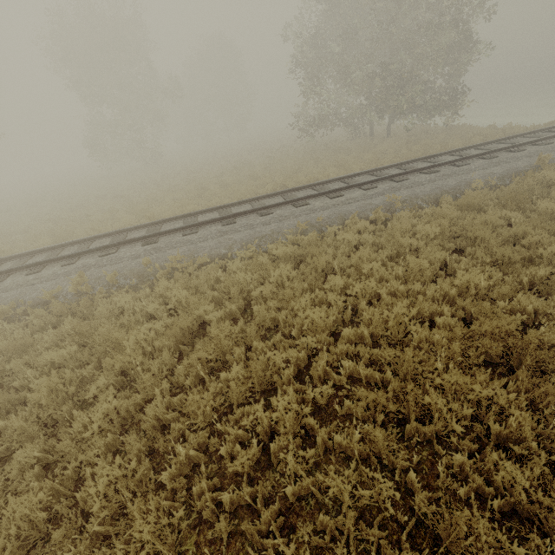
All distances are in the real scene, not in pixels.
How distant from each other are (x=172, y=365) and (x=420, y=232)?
7094mm

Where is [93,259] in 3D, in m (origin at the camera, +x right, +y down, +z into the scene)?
(-6.05, -0.58, 9.11)

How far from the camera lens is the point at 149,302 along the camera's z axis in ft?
23.1

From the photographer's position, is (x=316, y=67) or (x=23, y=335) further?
(x=316, y=67)

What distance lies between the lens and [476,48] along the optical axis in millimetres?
17453

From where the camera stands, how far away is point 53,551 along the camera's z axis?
9.71 ft

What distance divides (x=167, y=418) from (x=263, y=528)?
2081 millimetres

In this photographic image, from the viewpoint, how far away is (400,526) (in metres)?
2.87

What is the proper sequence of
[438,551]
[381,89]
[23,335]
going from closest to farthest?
[438,551]
[23,335]
[381,89]

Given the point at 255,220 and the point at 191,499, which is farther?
the point at 255,220

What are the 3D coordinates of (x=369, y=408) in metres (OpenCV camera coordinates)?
(1.33, 1.88, 4.01)

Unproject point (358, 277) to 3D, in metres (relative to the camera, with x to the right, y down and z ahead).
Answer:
(1.91, 0.01, 6.54)

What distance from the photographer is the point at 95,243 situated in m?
10.6

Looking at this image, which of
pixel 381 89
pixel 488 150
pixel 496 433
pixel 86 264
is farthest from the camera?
pixel 381 89

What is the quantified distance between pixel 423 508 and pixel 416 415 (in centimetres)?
116

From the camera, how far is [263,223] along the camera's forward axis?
966cm

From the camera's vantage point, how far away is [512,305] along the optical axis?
4.82 metres

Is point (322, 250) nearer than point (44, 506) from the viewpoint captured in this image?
No

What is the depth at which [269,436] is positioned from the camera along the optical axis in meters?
3.86
